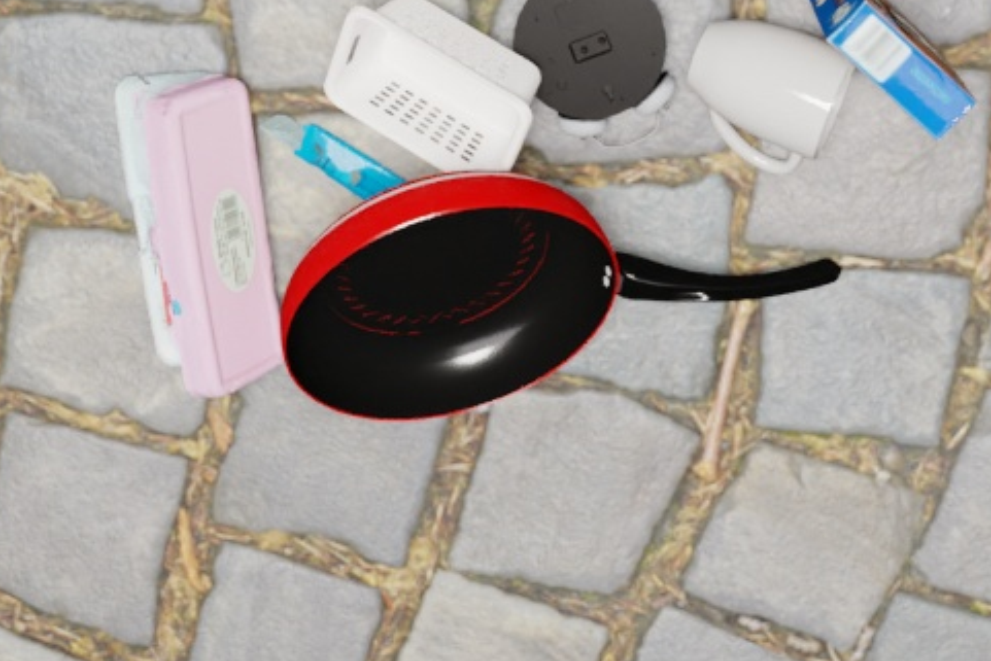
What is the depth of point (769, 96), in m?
1.133
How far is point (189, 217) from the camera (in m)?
1.166
